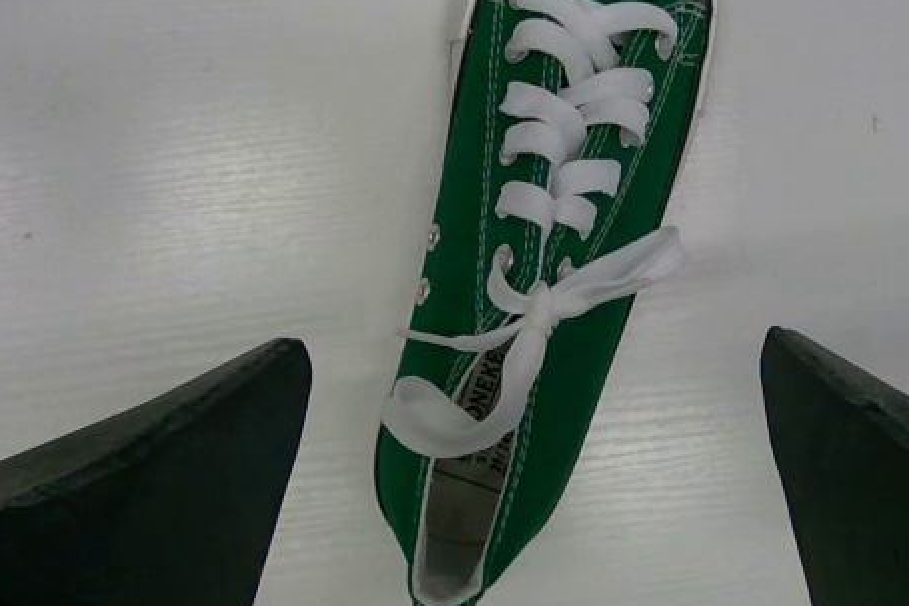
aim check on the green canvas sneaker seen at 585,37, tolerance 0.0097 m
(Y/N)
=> N
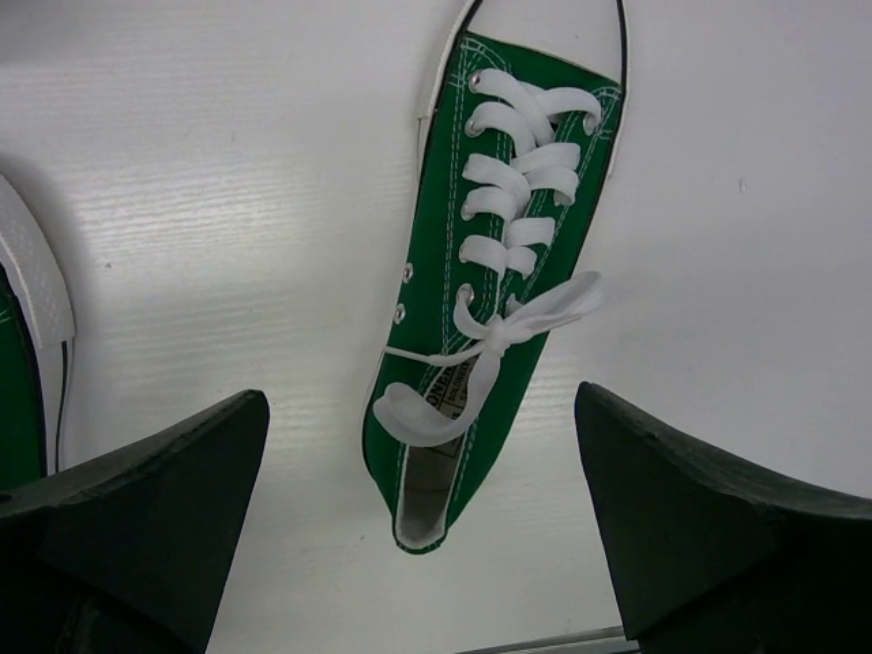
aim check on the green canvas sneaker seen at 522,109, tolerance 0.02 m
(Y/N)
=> N
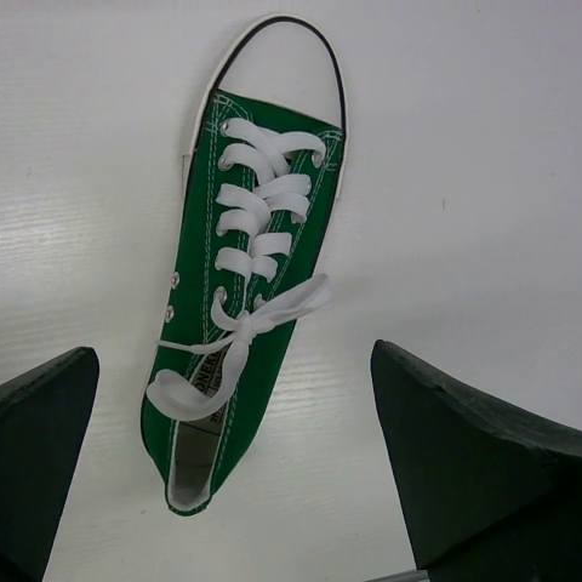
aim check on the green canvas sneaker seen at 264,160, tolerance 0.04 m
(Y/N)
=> Y
